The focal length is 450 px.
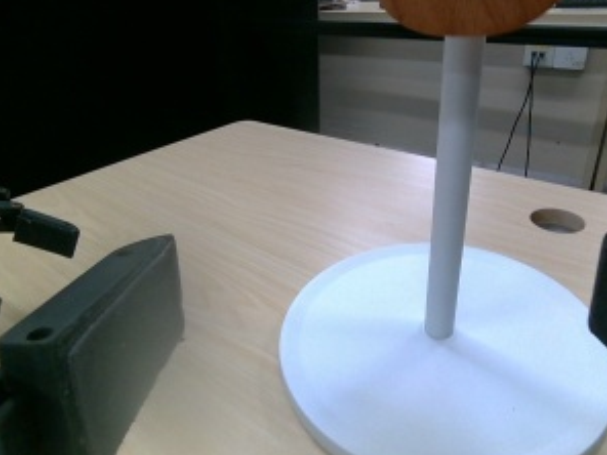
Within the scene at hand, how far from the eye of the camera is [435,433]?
0.222 metres

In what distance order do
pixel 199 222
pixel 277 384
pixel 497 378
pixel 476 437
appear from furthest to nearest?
pixel 199 222
pixel 277 384
pixel 497 378
pixel 476 437

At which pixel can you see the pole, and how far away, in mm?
(452, 183), 229 mm

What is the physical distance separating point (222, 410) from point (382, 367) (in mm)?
97

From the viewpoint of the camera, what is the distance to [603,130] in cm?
132.5

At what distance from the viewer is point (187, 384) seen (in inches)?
11.25

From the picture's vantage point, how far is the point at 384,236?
416mm

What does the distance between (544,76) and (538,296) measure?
135.4 cm

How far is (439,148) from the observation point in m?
0.225

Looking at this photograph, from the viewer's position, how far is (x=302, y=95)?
1.565 meters

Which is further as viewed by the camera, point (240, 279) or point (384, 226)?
point (384, 226)

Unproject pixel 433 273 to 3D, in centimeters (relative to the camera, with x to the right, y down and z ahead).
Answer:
(7.8, 2.8, 26.1)

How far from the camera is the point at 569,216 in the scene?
426 millimetres

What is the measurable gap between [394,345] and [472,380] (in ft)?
0.169

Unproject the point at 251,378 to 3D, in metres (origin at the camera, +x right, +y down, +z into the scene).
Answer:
(-0.032, 0.095, 0.285)

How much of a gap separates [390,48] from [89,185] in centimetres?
139.8

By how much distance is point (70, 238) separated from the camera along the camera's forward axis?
333mm

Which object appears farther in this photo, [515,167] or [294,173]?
[515,167]
